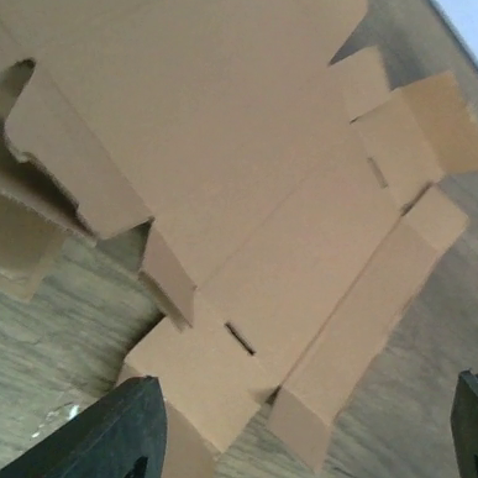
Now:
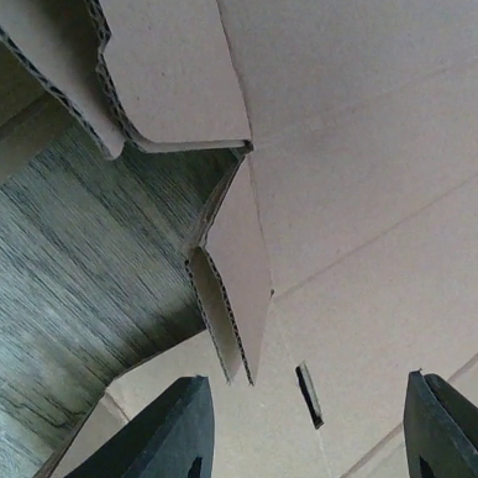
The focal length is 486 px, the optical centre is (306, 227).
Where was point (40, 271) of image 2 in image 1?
[72, 314]
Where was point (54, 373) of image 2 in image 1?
[96, 363]
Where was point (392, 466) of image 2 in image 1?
[313, 369]
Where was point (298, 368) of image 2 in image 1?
[227, 324]
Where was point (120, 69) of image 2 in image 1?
[86, 214]
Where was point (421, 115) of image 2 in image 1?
[245, 166]
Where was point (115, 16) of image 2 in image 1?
[78, 196]
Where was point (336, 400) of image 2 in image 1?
[259, 337]
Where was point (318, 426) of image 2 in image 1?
[253, 355]
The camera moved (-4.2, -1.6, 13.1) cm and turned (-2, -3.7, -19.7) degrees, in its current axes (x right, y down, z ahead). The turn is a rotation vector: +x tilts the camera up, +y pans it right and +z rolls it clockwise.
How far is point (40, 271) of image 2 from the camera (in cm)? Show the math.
Same point in image 1: (72, 314)
Lens distortion: small
With the camera's turn undone = (72, 314) rotated by (2, 3.7, 19.7) degrees = (97, 219)
Shift in x = 97 - 40 = 57 px
Pixels from centre = 97 - 306 = -209 px
Depth = (focal length * move right - pixels from centre * move ahead) / shift = (486 * (-4.2) - (-209) * 13.1) / 57 = (-2041.2 - (-2737.9)) / 57 = 696.7 / 57 = 12.2 cm
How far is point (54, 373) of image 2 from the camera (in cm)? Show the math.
Same point in image 1: (96, 363)
Lens distortion: small
With the camera's turn undone = (96, 363) rotated by (2, 3.7, 19.7) degrees = (104, 271)
Shift in y = 271 - 373 = -102 px
Pixels from centre = 271 - 227 = 44 px
Depth = (focal length * move down - pixels from centre * move ahead) / shift = (486 * (-1.6) - 44 * 13.1) / (-102) = (-777.6 - 576.4) / (-102) = -1354 / (-102) = 13.3 cm
